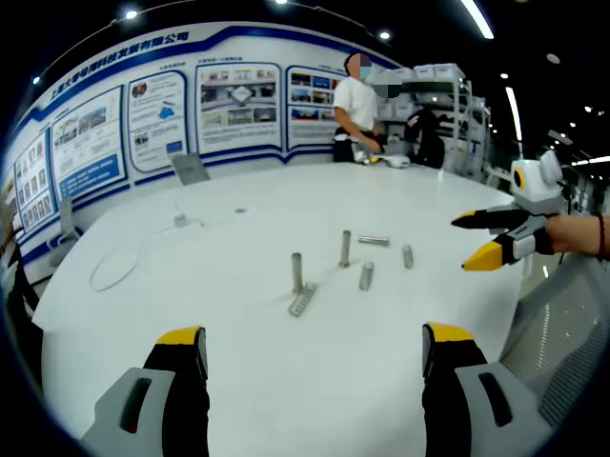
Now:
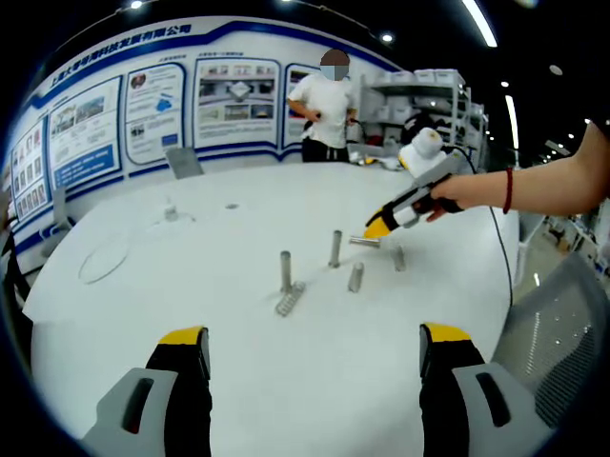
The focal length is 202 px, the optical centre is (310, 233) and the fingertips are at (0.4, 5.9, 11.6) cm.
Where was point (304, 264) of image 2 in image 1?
[315, 264]
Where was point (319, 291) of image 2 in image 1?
[330, 291]
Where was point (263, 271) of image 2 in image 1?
[274, 273]
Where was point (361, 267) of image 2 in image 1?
[371, 265]
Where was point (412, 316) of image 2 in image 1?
[419, 312]
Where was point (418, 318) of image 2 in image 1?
[425, 314]
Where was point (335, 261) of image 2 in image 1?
[345, 260]
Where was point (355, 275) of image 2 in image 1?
[366, 274]
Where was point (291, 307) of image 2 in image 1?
[303, 307]
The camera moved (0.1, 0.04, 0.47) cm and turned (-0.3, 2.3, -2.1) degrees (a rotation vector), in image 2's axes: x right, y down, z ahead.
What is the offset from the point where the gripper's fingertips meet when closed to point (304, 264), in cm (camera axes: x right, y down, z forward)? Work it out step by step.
In image 1: (315, 264)
Lens distortion: small
With the camera's turn undone = (315, 264) rotated by (0.3, -2.3, 2.1) degrees = (306, 263)
Parallax in x = 306 − 304 = 2 px, too small to triangulate
Depth ≈ 30.9 cm
Right of the camera = (x − centre x) × depth / focal length = (304 − 310) × 30.9 / 202 = -0.9 cm
Down from the camera = (y − centre y) × depth / focal length = (264 − 233) × 30.9 / 202 = 4.7 cm
From the fingertips = (right, down, depth) − fingertips = (-0.9, 4.7, 30.9) − (0.4, 5.9, 11.6) = (-1.3, -1.2, 19.3) cm
Between the fingers? no
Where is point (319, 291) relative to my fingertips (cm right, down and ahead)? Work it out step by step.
In image 1: (330, 291)
Lens distortion: small
With the camera's turn undone = (330, 291) rotated by (0.3, -2.3, 2.1) degrees = (320, 290)
Parallax in x = 320 − 319 = 1 px, too small to triangulate
Depth ≈ 25.6 cm
Right of the camera ≈ 1.2 cm
Down from the camera ≈ 7.6 cm
From the fingertips = (right, down, depth) − fingertips = (1.2, 7.6, 25.6) − (0.4, 5.9, 11.6) = (0.8, 1.7, 14.0) cm
Between the fingers? no
